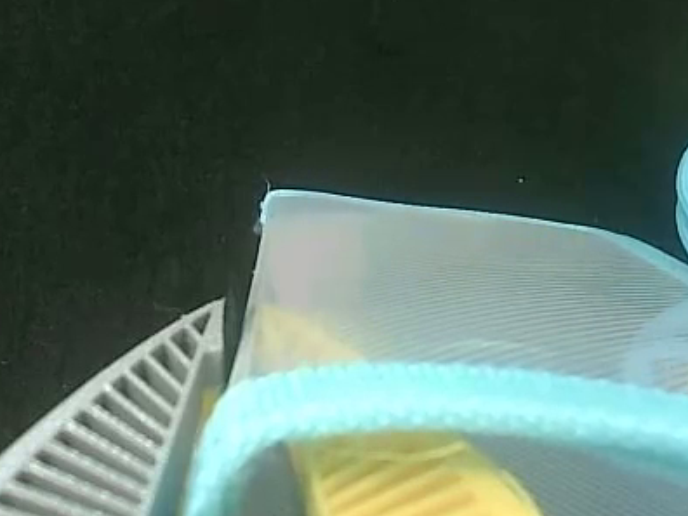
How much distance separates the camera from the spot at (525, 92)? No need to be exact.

227 mm.

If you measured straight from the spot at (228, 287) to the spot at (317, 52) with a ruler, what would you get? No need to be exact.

73 mm.

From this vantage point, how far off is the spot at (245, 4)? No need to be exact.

229 mm.

